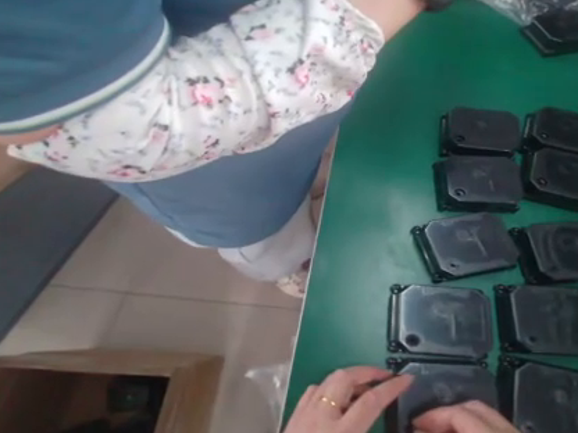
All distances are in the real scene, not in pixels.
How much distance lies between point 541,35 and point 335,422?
715 millimetres

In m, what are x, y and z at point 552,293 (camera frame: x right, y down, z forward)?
(0.262, 0.101, 0.428)

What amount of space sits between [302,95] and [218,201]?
0.26 m

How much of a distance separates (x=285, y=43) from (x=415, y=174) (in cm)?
36.9

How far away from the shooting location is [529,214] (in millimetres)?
495

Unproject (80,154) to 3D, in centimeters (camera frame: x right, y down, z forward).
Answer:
(-8.8, -3.7, 19.9)

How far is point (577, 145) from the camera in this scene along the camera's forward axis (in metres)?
0.50

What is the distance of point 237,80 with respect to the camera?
19.9cm

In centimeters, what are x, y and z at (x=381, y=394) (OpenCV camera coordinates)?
(7.7, 18.7, 38.0)

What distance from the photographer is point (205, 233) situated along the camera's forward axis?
51.5cm

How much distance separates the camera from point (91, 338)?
4.340 feet

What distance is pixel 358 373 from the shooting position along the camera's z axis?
405 mm

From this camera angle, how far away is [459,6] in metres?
0.64

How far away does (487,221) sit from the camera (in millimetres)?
459

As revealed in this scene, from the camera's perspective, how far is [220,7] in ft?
0.66

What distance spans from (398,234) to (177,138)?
1.159 feet
